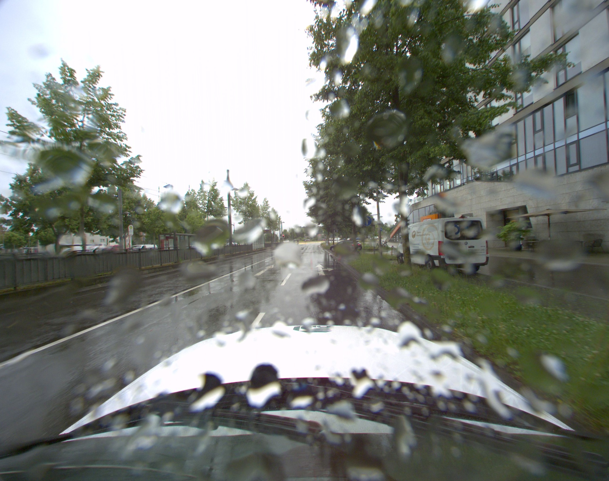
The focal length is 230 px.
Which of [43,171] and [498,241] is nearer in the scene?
[43,171]

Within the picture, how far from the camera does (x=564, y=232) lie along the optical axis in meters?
14.9

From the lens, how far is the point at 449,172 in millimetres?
7101

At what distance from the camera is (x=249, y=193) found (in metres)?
28.2

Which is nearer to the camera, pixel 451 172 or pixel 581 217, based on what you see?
pixel 451 172

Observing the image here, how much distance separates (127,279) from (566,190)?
2496 cm

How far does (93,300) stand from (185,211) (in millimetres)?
54253

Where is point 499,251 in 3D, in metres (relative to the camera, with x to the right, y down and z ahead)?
(14.88, 0.93, 17.81)

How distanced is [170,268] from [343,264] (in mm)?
9853

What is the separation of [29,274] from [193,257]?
8689mm

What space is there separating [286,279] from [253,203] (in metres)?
21.1

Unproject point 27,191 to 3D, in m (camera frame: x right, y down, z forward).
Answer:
(-30.51, -5.10, 24.75)

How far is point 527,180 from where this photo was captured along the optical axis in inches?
685

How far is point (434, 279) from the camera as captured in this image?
6.61m

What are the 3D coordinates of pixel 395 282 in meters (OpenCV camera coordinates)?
(2.65, 1.29, 6.94)

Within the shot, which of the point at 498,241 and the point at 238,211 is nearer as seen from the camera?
the point at 498,241

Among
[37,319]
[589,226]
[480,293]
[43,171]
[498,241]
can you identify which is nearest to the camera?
[480,293]

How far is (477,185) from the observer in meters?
22.3

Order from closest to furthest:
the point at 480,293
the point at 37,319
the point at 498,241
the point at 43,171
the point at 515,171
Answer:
1. the point at 480,293
2. the point at 37,319
3. the point at 43,171
4. the point at 515,171
5. the point at 498,241

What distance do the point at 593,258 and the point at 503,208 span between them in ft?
30.6

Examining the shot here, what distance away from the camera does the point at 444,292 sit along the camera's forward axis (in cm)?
476

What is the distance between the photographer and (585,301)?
16.7 feet

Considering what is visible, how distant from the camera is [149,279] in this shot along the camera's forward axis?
388 inches
